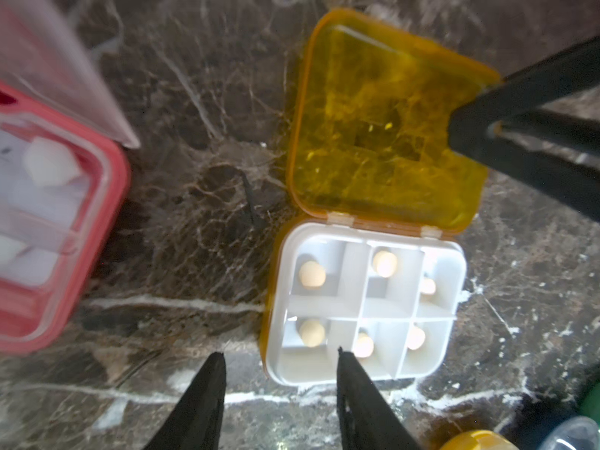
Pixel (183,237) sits 3.7 in from the camera.
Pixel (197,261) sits 3.9 in from the camera.
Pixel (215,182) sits 3.8 in from the camera.
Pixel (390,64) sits 4.5 in from the camera.
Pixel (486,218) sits 5.9 in from the camera.
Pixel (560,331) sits 7.7 in from the camera.
